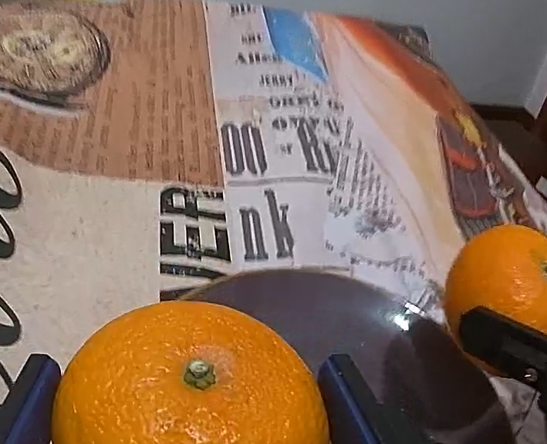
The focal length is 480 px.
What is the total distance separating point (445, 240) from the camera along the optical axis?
0.32 meters

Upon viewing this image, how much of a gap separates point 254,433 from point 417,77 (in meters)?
0.45

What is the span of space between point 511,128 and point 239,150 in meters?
2.02

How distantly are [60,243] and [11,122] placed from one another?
10.4cm

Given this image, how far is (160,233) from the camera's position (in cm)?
26.9

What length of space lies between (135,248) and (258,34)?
287 millimetres

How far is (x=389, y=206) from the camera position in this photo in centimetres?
32.5

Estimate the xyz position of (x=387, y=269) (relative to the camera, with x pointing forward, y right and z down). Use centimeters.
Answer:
(28.9, 7.1, 2.9)

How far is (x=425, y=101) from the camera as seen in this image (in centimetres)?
43.0

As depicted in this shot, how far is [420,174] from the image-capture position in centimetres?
35.6

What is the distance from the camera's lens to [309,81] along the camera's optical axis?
1.335 feet

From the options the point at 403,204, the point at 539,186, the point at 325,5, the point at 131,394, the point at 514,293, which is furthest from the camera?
the point at 539,186

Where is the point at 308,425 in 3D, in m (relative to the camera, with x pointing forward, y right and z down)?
(0.097, 0.009, 0.044)

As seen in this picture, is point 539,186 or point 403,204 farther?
point 539,186

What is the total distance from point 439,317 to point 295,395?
7.58 inches

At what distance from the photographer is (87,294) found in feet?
0.75

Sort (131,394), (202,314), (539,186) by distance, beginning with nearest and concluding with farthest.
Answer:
(131,394), (202,314), (539,186)

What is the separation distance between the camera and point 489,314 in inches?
6.10

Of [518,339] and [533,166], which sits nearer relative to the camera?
[518,339]

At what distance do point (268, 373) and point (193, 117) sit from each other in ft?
0.94

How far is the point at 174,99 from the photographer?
0.36 meters

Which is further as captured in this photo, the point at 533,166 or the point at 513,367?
the point at 533,166

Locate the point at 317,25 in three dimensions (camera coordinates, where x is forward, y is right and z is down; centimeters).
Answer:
(47.3, 5.2, -20.7)
